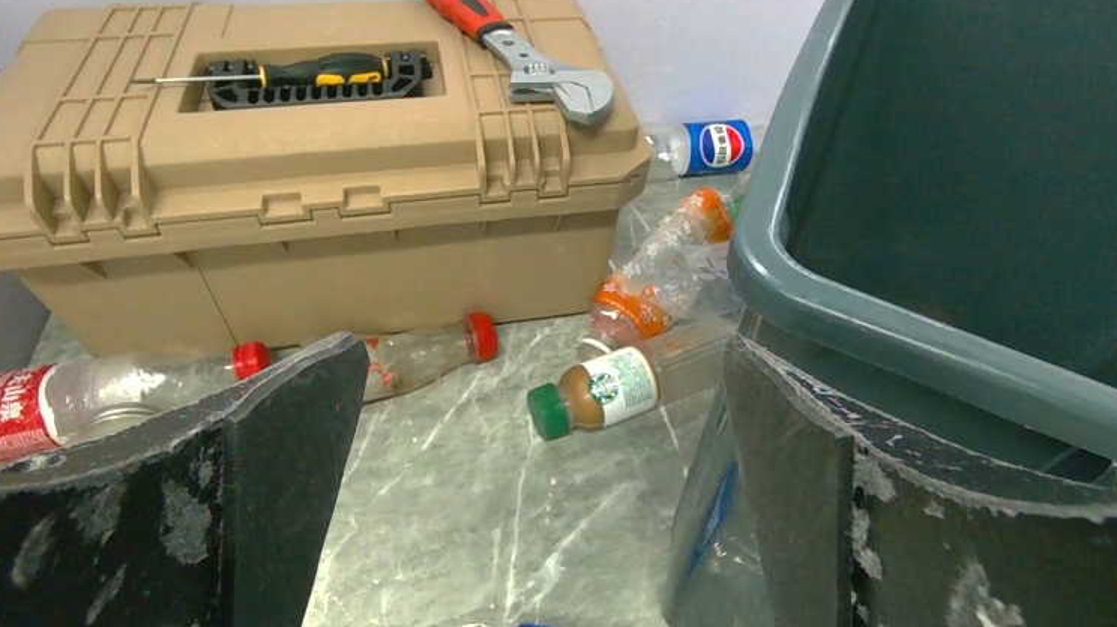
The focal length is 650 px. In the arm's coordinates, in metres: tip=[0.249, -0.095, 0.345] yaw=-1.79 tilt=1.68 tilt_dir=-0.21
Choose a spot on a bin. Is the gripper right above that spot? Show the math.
Bin: at (970, 245)
Going straight down, the gripper lands at: (525, 558)
Offset right in the image: about 0.290 m
Offset up in the image: about 0.235 m
Image right, in the arm's axes = (cos(yaw), sin(yaw)) = (cos(-1.79), sin(-1.79)) = (-0.217, -0.976)
Image up, in the arm's axes = (-sin(yaw), cos(yaw)) = (0.976, -0.217)
Move = offset right * image right + offset up * image up = 0.290 * (-0.217, -0.976) + 0.235 * (0.976, -0.217) = (0.166, -0.334) m
New position = tip + move = (0.249, -0.095) + (0.166, -0.334) = (0.415, -0.429) m
Length of the move = sqrt(0.166^2 + (-0.334)^2) = 0.373 m
Lined up (within 0.02 m)? 0.373 >= 0.02, so no
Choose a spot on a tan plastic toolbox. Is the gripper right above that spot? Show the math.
Tan plastic toolbox: at (201, 228)
Going straight down, the gripper lands at: (525, 558)
Offset right in the image: about -0.211 m
Offset up in the image: about 0.205 m
Image right, in the arm's axes = (cos(yaw), sin(yaw)) = (cos(-1.79), sin(-1.79)) = (-0.217, -0.976)
Image up, in the arm's axes = (-sin(yaw), cos(yaw)) = (0.976, -0.217)
Move = offset right * image right + offset up * image up = -0.211 * (-0.217, -0.976) + 0.205 * (0.976, -0.217) = (0.246, 0.161) m
New position = tip + move = (0.249, -0.095) + (0.246, 0.161) = (0.495, 0.066) m
Length of the move = sqrt(0.246^2 + 0.161^2) = 0.294 m
Lined up (within 0.02 m)? 0.294 >= 0.02, so no
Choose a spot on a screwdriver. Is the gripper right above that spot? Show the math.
Screwdriver: at (343, 68)
Going straight down, the gripper lands at: (525, 558)
Offset right in the image: about -0.146 m
Offset up in the image: about 0.320 m
Image right, in the arm's axes = (cos(yaw), sin(yaw)) = (cos(-1.79), sin(-1.79)) = (-0.217, -0.976)
Image up, in the arm's axes = (-sin(yaw), cos(yaw)) = (0.976, -0.217)
Move = offset right * image right + offset up * image up = -0.146 * (-0.217, -0.976) + 0.320 * (0.976, -0.217) = (0.344, 0.073) m
New position = tip + move = (0.249, -0.095) + (0.344, 0.073) = (0.593, -0.022) m
Length of the move = sqrt(0.344^2 + 0.073^2) = 0.352 m
Lined up (within 0.02 m)? 0.352 >= 0.02, so no
